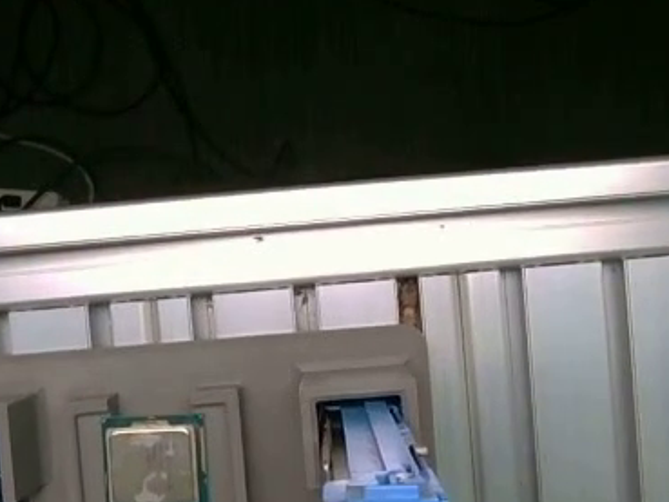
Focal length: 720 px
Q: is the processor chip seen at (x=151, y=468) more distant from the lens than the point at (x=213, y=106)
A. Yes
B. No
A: B
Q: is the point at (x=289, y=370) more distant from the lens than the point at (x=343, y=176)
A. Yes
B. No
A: B
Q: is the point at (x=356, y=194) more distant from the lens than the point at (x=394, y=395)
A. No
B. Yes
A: B
